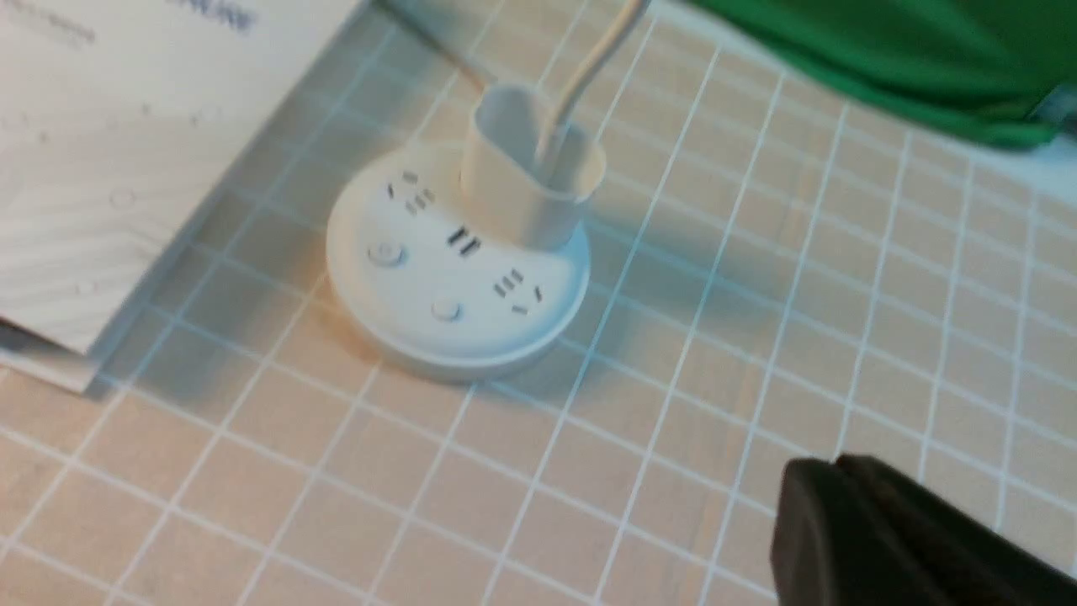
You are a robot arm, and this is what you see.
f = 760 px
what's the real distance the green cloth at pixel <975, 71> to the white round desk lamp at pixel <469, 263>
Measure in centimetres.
Approximately 37.3 centimeters.
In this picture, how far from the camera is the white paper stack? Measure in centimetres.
Approximately 36.4 centimeters.
